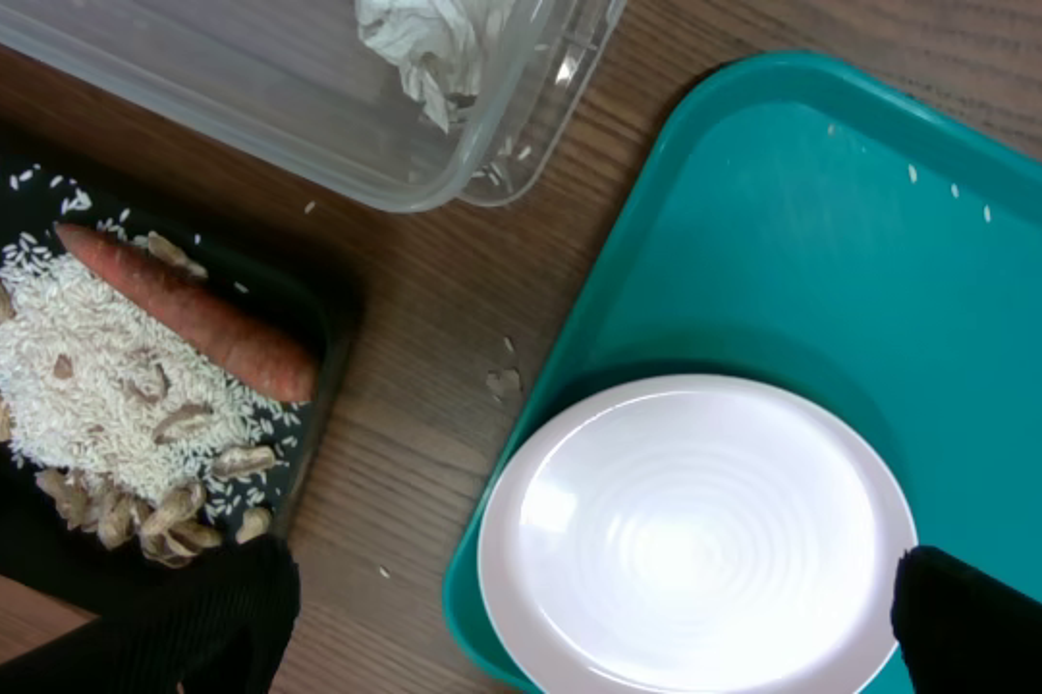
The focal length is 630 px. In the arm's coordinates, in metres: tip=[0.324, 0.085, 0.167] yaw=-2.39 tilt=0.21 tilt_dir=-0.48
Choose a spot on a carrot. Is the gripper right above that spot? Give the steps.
Carrot: at (246, 346)
Spot straight below the gripper: (625, 323)
Offset right in the picture ≈ -0.148 m
Offset up in the picture ≈ -0.006 m
Picture right, in the arm's axes = (cos(yaw), sin(yaw)) = (cos(-2.39), sin(-2.39)) = (-0.731, -0.683)
Picture up, in the arm's axes = (-sin(yaw), cos(yaw)) = (0.683, -0.731)
Move = offset right * picture right + offset up * picture up = -0.148 * (-0.731, -0.683) + (-0.006) * (0.683, -0.731) = (0.104, 0.105) m
New position = tip + move = (0.324, 0.085) + (0.104, 0.105) = (0.428, 0.190) m
Length of the move = sqrt(0.104^2 + 0.105^2) = 0.148 m
Lined up (within 0.02 m)? 0.148 >= 0.02, so no
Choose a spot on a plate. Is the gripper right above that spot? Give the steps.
Plate: at (697, 531)
Spot straight below the gripper: (625, 323)
Offset right in the picture ≈ 0.035 m
Offset up in the picture ≈ -0.096 m
Picture right, in the arm's axes = (cos(yaw), sin(yaw)) = (cos(-2.39), sin(-2.39)) = (-0.731, -0.683)
Picture up, in the arm's axes = (-sin(yaw), cos(yaw)) = (0.683, -0.731)
Move = offset right * picture right + offset up * picture up = 0.035 * (-0.731, -0.683) + (-0.096) * (0.683, -0.731) = (-0.091, 0.046) m
New position = tip + move = (0.324, 0.085) + (-0.091, 0.046) = (0.233, 0.131) m
Length of the move = sqrt((-0.091)^2 + 0.046^2) = 0.102 m
Lined up (within 0.02 m)? 0.102 >= 0.02, so no
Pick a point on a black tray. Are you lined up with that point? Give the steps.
Black tray: at (49, 558)
Spot straight below the gripper: (625, 323)
Offset right in the picture ≈ -0.277 m
Offset up in the picture ≈ -0.122 m
Picture right, in the arm's axes = (cos(yaw), sin(yaw)) = (cos(-2.39), sin(-2.39)) = (-0.731, -0.683)
Picture up, in the arm's axes = (-sin(yaw), cos(yaw)) = (0.683, -0.731)
Move = offset right * picture right + offset up * picture up = -0.277 * (-0.731, -0.683) + (-0.122) * (0.683, -0.731) = (0.119, 0.278) m
New position = tip + move = (0.324, 0.085) + (0.119, 0.278) = (0.443, 0.363) m
Length of the move = sqrt(0.119^2 + 0.278^2) = 0.302 m
Lined up (within 0.02 m)? 0.302 >= 0.02, so no
